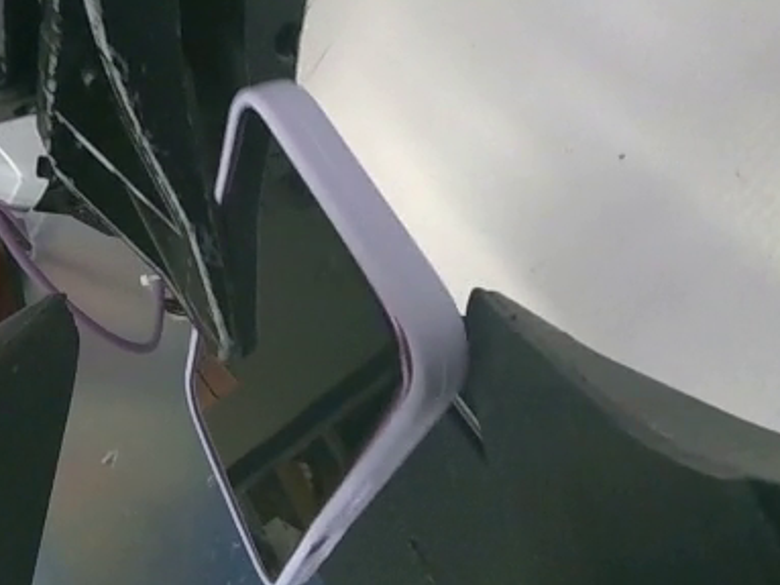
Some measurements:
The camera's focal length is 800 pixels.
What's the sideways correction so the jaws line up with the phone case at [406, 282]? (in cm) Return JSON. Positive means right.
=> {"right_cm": 2.3}
